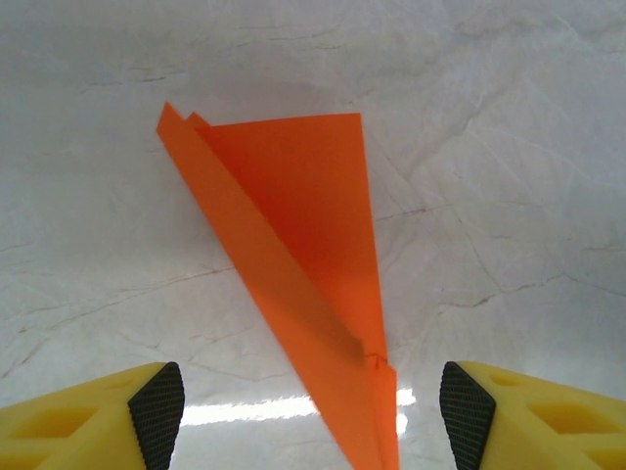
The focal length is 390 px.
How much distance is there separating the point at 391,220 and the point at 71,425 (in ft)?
0.45

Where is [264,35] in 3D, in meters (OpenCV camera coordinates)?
(-0.018, -0.083, 0.157)

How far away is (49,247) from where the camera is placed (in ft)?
0.49

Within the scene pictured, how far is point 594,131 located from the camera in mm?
189

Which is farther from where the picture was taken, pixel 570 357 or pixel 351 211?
pixel 570 357

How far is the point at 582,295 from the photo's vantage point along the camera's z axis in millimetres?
194

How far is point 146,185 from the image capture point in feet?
0.50

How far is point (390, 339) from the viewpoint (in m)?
0.18

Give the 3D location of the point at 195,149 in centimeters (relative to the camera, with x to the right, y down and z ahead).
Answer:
(-4.3, -3.4, 14.8)

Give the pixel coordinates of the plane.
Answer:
(294, 246)

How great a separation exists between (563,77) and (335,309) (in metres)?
0.16

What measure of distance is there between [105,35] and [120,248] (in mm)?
82

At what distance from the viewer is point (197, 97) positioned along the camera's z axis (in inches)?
6.07

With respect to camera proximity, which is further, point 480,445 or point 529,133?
point 529,133

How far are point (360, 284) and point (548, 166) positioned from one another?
110 millimetres

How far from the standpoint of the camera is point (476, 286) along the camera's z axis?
0.18 metres

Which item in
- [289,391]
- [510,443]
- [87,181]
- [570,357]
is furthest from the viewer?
[570,357]

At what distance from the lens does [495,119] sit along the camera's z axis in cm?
17.9
